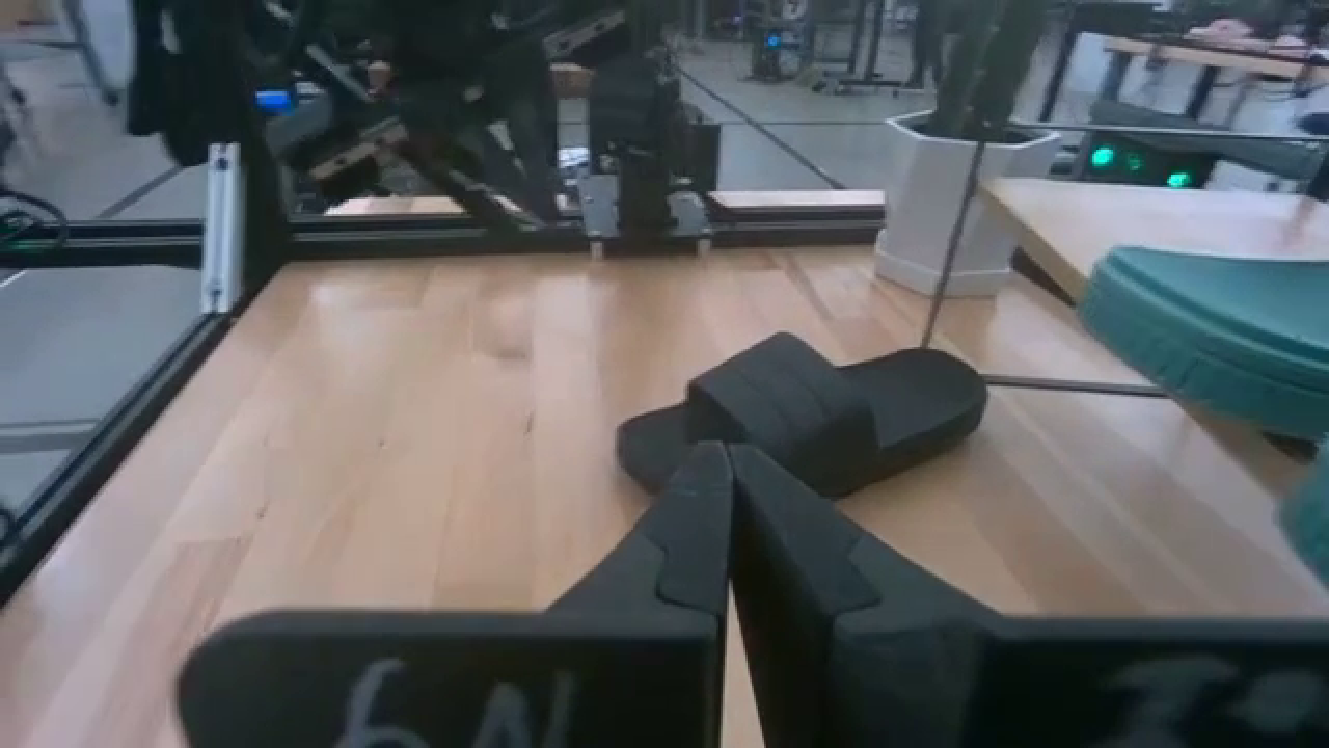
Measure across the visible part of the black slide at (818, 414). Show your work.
Actual span ≈ 20.6 cm
Edge pixels: (651, 412), (981, 416)
Span in pixels = sqrt((981 - 651)^2 + (416 - 412)^2) = 330 px
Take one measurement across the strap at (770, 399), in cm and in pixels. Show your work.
Actual span ≈ 10.0 cm
Edge pixels: (704, 374), (874, 440)
Span in pixels = sqrt((874 - 704)^2 + (440 - 374)^2) = 182 px
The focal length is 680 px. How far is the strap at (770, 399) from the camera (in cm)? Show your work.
Distance = focal length * actual span / span in pixels = 680 * 10.0 / 182 = 37.4 cm
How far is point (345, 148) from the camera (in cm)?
30.9
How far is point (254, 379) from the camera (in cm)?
46.9
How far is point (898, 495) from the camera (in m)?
0.384
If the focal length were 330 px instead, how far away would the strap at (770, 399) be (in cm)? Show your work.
Distance = focal length * actual span / span in pixels = 330 * 10.0 / 182 = 18.1 cm
